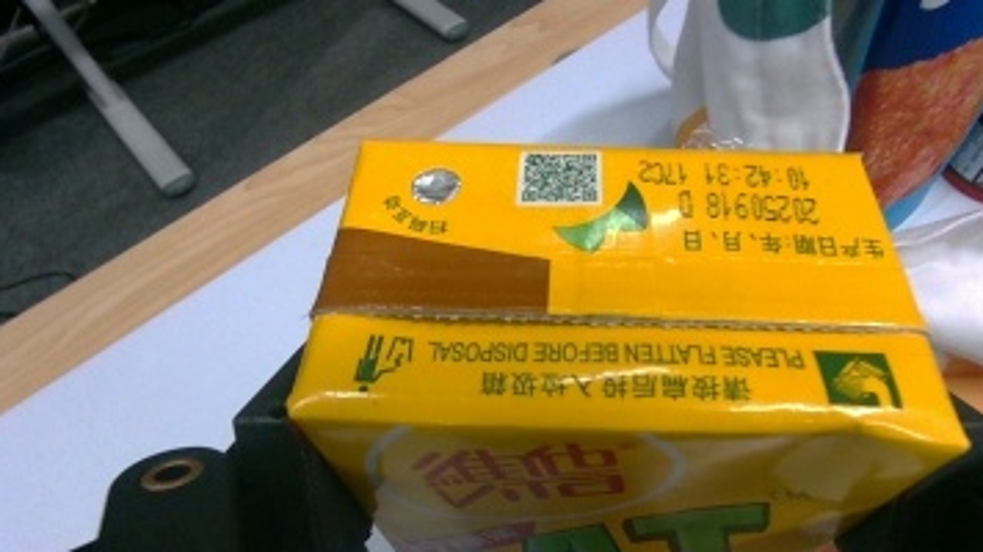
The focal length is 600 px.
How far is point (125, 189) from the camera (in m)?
1.289
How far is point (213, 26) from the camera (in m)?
1.598
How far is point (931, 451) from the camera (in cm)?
6.2
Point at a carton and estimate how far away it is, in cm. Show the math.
Position in the image: (619, 393)
Edges: (300, 374), (946, 394)
Size in the image = √((946 - 300)² + (394 - 374)²) = 646 px
Actual size ≈ 6.9 cm
Distance from the camera = focal length × actual size / size in the image = 600 × 6.9 / 646 = 6.4 cm
